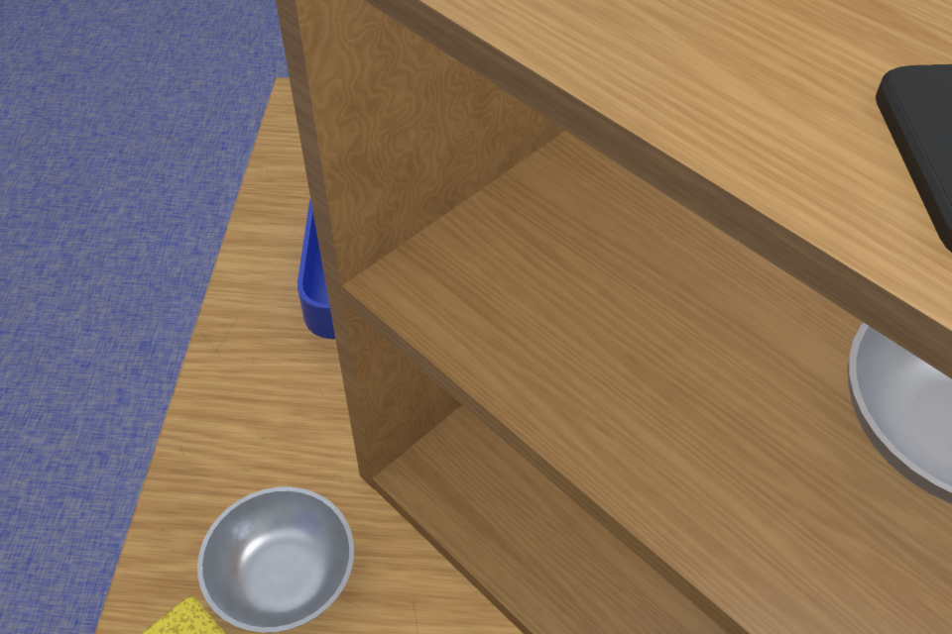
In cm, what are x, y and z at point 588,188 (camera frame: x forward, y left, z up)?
(53.9, -6.2, 7.0)

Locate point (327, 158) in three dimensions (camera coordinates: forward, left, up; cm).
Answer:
(43.0, 6.5, 6.9)

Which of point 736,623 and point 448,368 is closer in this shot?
point 736,623

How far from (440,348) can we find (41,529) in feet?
3.53

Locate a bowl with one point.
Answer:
(276,560)

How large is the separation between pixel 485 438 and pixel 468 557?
0.287 feet

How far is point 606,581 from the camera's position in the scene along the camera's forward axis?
0.61 meters

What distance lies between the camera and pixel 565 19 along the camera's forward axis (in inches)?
11.90

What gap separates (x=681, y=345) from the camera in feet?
1.55

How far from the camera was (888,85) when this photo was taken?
27.1 centimetres

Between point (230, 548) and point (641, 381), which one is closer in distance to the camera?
point (641, 381)

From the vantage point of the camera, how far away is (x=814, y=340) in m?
0.47

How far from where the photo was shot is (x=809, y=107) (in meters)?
0.28

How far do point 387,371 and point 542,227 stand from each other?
0.438ft

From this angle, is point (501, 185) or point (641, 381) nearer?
point (641, 381)

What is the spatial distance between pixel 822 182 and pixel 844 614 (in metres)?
0.21

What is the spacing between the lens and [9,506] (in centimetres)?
135.8

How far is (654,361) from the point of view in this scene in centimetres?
46.7
